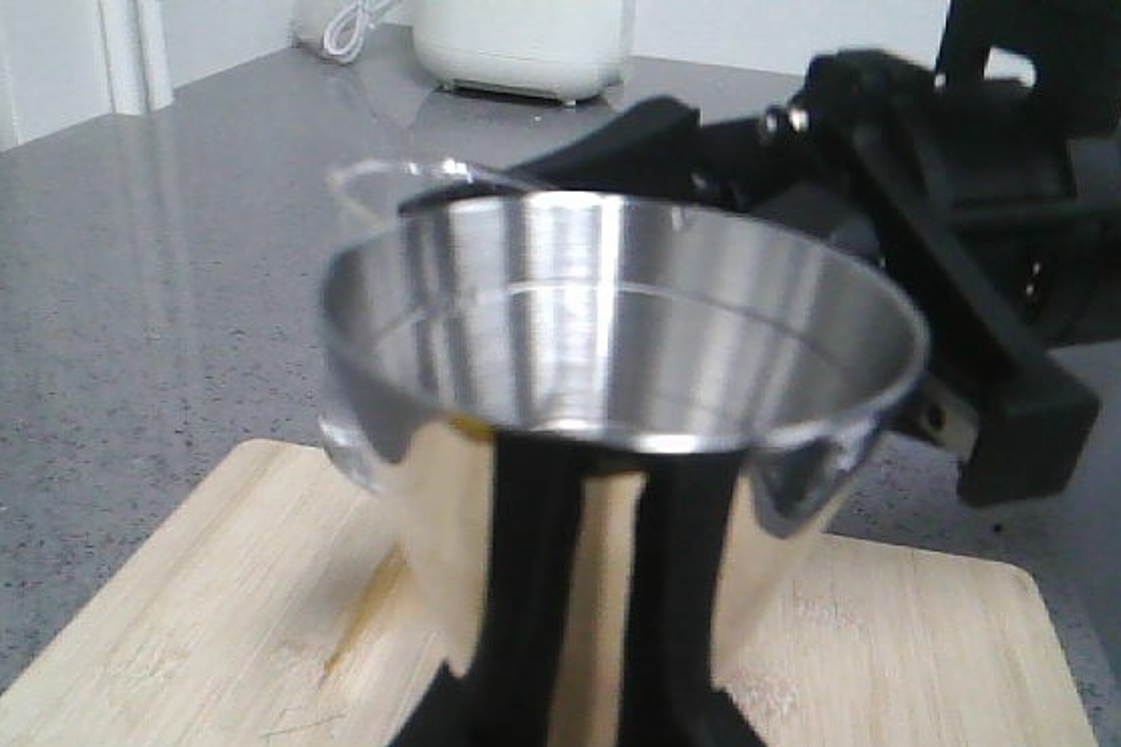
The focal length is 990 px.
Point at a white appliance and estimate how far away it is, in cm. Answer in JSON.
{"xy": [542, 49], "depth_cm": 91.6}
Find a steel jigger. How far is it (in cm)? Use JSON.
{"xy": [618, 401], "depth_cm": 10.4}
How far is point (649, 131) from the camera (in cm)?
22.7
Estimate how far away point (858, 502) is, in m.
0.40
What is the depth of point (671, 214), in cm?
10.3
